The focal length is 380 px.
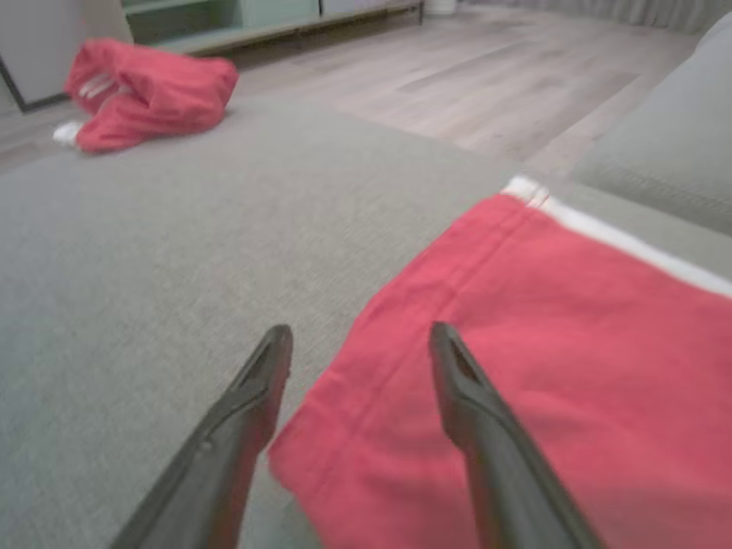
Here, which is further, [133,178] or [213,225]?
[133,178]

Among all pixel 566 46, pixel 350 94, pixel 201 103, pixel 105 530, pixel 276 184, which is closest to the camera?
pixel 105 530

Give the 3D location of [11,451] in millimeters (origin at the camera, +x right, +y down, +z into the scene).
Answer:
(-150, 74, 143)

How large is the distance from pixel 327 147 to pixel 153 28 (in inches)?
75.96

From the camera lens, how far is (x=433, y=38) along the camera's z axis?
2.385 m

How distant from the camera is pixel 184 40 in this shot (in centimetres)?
174.8

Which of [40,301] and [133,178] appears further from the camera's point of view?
[133,178]

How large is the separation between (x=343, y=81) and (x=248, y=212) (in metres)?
1.715

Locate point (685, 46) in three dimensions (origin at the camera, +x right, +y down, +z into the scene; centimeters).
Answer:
(185.1, -132.7, 223.5)

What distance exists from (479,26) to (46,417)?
125.14 inches

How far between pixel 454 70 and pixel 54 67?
182.1cm

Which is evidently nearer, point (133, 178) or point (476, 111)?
point (133, 178)

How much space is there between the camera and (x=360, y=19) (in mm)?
2780

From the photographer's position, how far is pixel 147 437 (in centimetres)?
14.2

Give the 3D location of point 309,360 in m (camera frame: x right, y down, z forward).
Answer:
(-0.025, 0.038, 0.162)

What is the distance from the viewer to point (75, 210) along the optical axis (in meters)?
0.276

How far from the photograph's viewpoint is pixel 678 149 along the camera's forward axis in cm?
40.2

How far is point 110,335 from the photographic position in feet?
0.598

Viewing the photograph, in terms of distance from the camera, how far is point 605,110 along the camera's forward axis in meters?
1.441

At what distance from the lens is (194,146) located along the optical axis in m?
0.352

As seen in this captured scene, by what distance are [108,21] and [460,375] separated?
2.100 meters

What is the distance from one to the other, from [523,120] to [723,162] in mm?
1107

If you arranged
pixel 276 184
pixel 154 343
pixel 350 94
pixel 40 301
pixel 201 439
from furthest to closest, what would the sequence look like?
pixel 350 94, pixel 276 184, pixel 40 301, pixel 154 343, pixel 201 439
